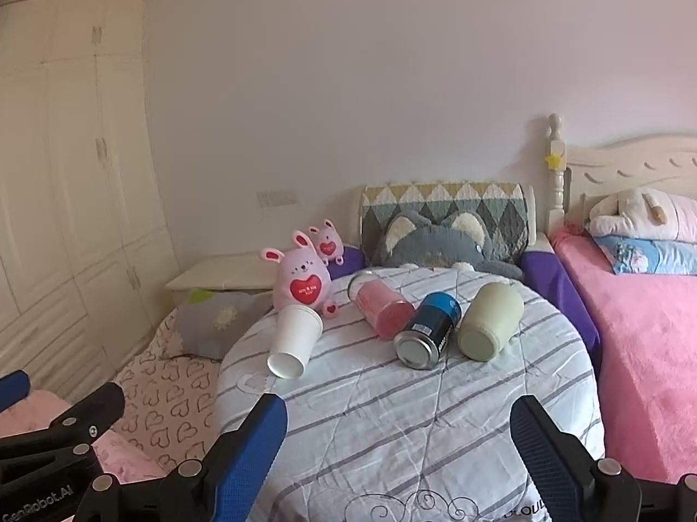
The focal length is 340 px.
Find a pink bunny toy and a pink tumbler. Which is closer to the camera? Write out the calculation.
Pink bunny toy: at (304, 278), depth ≈ 57.8 cm
Pink tumbler: at (383, 307), depth ≈ 50.0 cm
Depths: 50.0 < 57.8
Closer to the camera: pink tumbler
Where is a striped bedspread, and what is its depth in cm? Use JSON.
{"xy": [398, 483], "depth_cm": 29.9}
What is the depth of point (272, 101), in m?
1.355
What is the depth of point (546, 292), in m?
0.906
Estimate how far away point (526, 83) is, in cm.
109.4
